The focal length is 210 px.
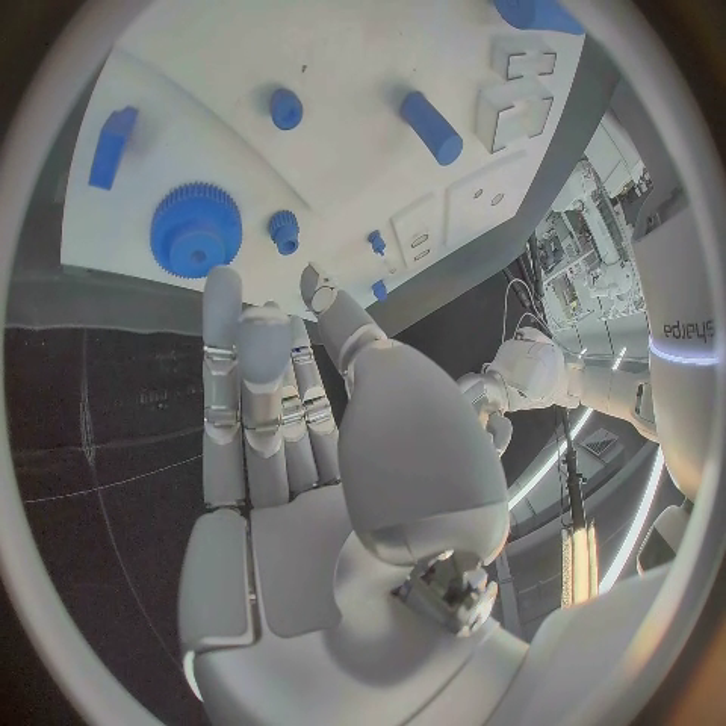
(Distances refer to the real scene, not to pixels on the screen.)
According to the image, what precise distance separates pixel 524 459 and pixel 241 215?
1.574 metres

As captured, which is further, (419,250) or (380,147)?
(419,250)

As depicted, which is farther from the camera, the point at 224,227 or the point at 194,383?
the point at 194,383

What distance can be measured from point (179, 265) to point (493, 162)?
28.6cm

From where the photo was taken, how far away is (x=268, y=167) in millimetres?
96

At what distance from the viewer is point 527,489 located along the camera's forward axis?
1.632 metres

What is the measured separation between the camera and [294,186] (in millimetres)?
107

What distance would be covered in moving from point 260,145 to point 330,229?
99mm

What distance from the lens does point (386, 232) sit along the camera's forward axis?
0.679ft

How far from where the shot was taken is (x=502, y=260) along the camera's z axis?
49.3 centimetres

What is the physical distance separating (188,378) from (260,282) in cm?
63.0

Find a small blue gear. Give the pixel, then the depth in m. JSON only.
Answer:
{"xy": [283, 232], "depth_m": 0.132}

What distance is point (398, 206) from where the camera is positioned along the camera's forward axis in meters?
0.177

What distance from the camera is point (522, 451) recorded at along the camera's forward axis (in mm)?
1005

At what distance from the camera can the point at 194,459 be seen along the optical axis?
1.615 ft

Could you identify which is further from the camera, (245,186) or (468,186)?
(468,186)

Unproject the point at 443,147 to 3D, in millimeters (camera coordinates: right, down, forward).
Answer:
(42, -83, 72)

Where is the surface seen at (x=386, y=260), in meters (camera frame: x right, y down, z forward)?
(0.040, -0.110, 0.261)
